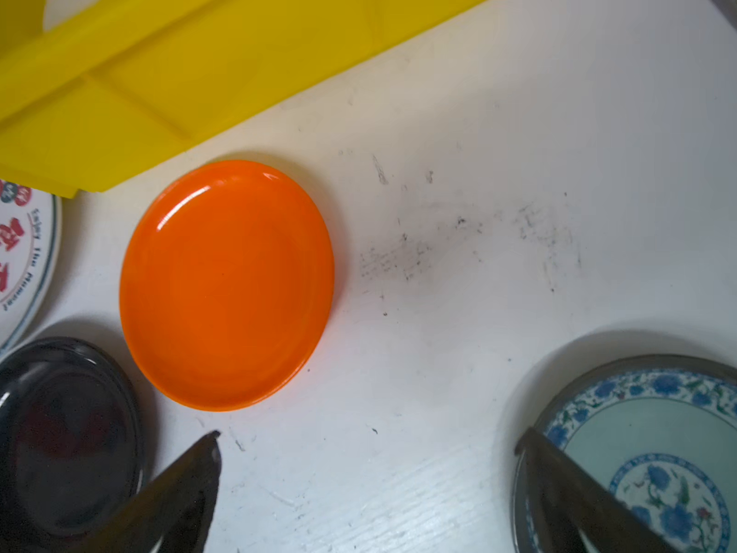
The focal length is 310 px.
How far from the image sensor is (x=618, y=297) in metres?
0.174

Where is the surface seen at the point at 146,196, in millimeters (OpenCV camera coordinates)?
(-171, -59, 242)

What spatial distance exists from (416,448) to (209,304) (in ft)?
0.535

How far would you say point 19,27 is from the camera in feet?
0.777

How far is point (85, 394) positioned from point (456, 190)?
28.7 cm

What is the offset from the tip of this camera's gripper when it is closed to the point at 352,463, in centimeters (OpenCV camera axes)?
(-1.0, 5.7, 9.6)

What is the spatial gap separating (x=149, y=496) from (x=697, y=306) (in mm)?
249

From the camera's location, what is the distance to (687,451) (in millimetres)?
159

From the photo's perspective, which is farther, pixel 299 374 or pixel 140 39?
pixel 299 374

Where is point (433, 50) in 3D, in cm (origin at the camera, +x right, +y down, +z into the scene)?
(4.5, -14.6, 21.0)

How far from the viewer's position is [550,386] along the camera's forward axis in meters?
0.176

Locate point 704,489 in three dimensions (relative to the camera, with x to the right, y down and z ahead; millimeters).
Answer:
(171, 101, 156)

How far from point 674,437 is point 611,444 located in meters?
0.030

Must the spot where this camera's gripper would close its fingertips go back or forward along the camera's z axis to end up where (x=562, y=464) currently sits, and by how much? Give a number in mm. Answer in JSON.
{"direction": "back", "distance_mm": 17}

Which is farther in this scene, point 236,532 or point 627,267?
point 236,532

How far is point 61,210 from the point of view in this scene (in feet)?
0.755

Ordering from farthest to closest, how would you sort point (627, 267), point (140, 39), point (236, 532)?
point (236, 532) > point (627, 267) > point (140, 39)

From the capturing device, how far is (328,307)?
18.8 centimetres

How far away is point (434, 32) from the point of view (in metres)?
0.211

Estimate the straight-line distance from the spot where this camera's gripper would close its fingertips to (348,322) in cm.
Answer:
10.9

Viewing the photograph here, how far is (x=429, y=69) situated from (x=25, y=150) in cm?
25.6

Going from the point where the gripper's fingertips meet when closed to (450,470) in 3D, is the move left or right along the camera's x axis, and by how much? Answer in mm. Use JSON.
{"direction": "right", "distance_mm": 47}

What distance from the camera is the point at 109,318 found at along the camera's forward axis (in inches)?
9.29

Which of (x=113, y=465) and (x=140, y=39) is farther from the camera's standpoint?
(x=113, y=465)

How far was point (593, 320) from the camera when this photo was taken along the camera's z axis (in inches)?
6.89

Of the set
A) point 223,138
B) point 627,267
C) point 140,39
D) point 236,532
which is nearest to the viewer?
point 140,39

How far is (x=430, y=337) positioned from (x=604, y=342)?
0.096 meters
